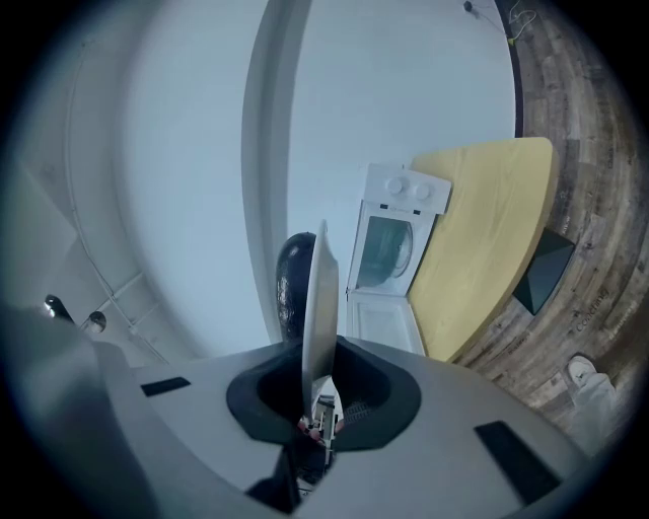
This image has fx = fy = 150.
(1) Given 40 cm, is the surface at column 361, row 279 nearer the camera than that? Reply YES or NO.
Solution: NO
